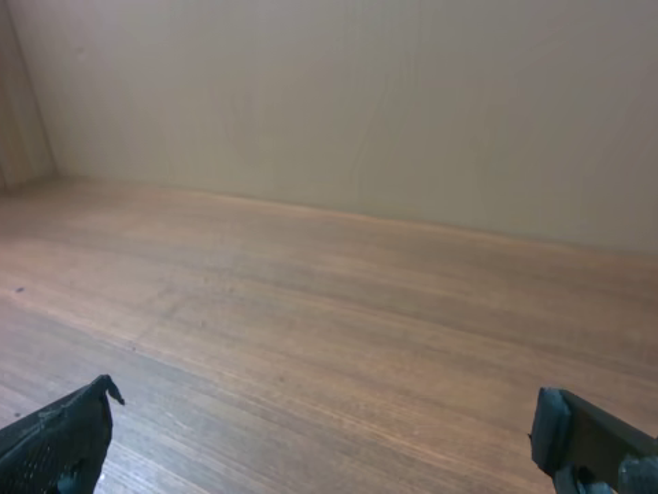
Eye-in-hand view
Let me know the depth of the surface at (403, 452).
Roughly 0.300m
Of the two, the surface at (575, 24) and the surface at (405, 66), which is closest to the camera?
The surface at (575, 24)
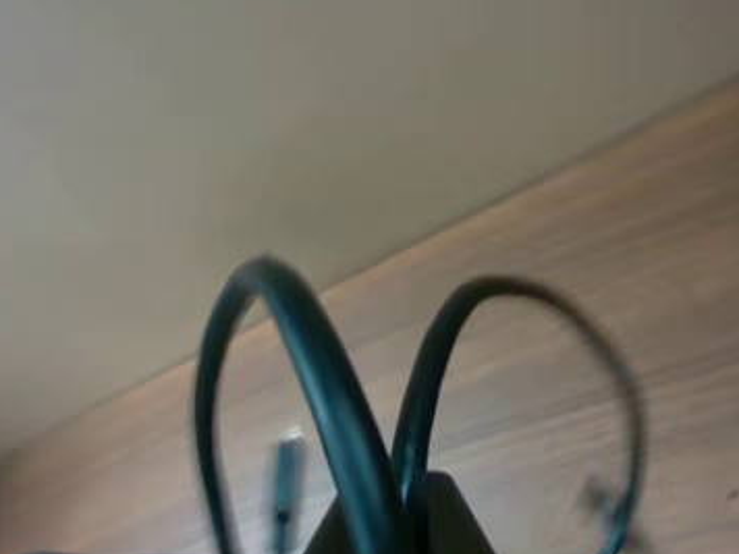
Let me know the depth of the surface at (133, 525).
Roughly 0.760m
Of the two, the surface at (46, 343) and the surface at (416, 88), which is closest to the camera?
The surface at (416, 88)
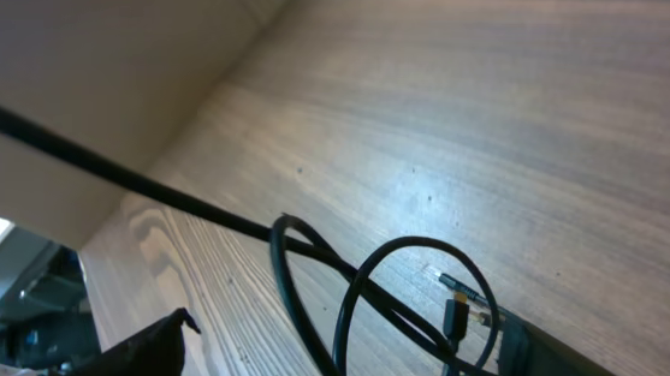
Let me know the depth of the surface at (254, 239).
Roughly 0.570m
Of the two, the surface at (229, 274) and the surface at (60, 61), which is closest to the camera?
The surface at (229, 274)
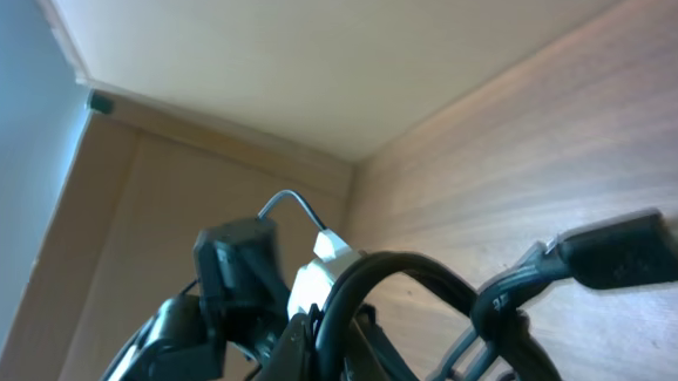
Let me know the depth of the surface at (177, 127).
Roughly 1.046m
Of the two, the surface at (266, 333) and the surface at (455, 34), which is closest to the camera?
The surface at (266, 333)
